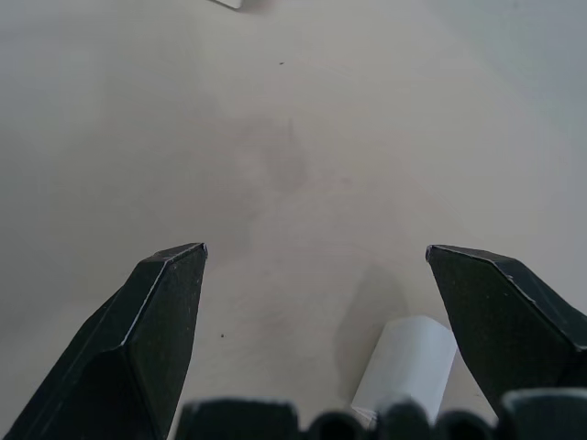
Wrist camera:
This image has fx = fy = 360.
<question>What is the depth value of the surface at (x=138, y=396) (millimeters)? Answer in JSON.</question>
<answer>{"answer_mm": 61}</answer>
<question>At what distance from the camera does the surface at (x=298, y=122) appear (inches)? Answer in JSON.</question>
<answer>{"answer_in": 8.7}</answer>
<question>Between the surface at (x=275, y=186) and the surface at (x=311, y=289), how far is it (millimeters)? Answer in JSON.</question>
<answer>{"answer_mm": 59}</answer>
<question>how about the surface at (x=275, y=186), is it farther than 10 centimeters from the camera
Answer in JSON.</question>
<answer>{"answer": true}</answer>
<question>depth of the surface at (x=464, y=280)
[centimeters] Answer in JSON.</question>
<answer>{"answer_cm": 8.4}</answer>
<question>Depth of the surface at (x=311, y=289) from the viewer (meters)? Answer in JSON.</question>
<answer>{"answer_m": 0.183}</answer>
